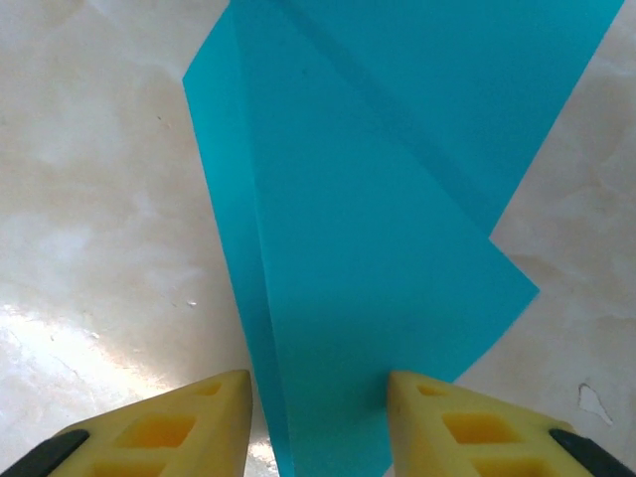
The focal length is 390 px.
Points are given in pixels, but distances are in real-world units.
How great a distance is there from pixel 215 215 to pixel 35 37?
0.216 ft

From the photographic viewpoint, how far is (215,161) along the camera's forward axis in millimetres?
106

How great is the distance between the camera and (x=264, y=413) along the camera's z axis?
0.108 metres

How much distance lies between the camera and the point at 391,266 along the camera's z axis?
0.353 feet

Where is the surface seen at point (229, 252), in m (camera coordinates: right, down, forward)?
(-0.025, 0.003, 0.108)

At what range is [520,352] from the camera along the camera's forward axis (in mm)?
118

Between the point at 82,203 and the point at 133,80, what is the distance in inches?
1.40

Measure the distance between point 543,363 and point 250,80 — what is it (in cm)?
11.9

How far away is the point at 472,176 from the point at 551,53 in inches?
1.79

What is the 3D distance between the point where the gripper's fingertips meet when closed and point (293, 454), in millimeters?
27

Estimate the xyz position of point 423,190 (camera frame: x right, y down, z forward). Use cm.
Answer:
(3.0, -1.5, 11.0)

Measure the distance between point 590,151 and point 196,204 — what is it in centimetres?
11.9

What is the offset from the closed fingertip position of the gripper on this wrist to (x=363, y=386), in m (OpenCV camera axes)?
(0.012, 0.004, 0.014)

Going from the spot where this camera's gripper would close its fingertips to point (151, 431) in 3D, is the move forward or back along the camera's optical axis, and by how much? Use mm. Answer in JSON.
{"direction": "back", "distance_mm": 22}

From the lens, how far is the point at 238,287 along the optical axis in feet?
0.355

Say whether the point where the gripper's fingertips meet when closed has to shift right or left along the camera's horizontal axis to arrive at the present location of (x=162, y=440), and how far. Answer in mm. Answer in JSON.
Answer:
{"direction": "left", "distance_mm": 30}

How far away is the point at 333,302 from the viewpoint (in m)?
0.106

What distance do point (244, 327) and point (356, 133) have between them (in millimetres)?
62

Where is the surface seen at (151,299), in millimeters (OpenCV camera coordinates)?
(-46, 16, 106)

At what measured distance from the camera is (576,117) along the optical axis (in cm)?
11.8

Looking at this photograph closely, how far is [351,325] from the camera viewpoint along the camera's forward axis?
0.106m

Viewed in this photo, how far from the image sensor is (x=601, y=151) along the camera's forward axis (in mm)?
119
